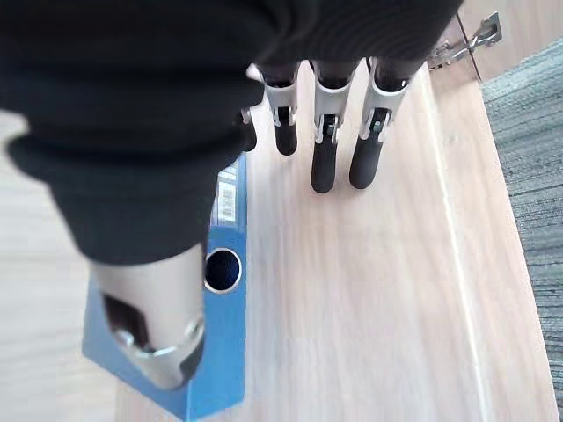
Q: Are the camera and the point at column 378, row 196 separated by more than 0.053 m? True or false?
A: True.
